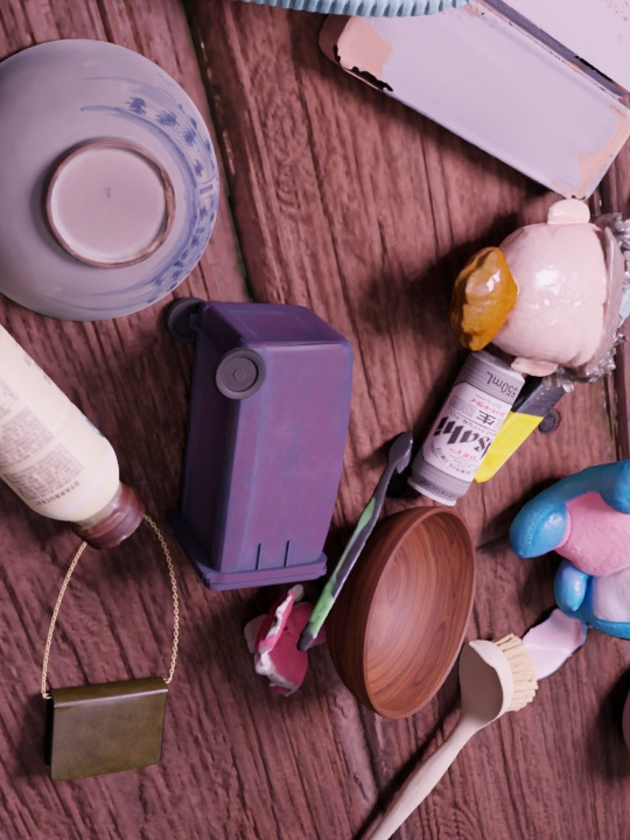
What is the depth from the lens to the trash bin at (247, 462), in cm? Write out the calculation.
Edges: (258, 303), (258, 586)
Real span parallel to the image plane ~ 17.1 cm
Apparent span = 586 - 303 = 283 px
Focal length ~ 1070 px
Distance from the camera = focal length * real span / apparent span = 1070 * 17.1 / 283 = 64.7 cm
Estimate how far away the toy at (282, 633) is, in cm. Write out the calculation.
Edges: (294, 585), (284, 695)
Real span parallel to the image plane ~ 7.6 cm
Apparent span = sqrt((294 - 284)**2 + (695 - 585)**2) = 110 px
Distance from the camera = focal length * real span / apparent span = 1070 * 7.6 / 110 = 73.9 cm
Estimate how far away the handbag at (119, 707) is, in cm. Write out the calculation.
Edges: (144, 514), (143, 768)
Real span parallel to the image plane ~ 16.3 cm
Apparent span = sqrt((144 - 143)**2 + (768 - 514)**2) = 254 px
Distance from the camera = focal length * real span / apparent span = 1070 * 16.3 / 254 = 68.7 cm
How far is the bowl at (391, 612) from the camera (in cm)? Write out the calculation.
Edges: (458, 514), (359, 700)
Real span parallel to the image plane ~ 14.7 cm
Apparent span = sqrt((458 - 359)**2 + (700 - 514)**2) = 211 px
Distance from the camera = focal length * real span / apparent span = 1070 * 14.7 / 211 = 74.5 cm
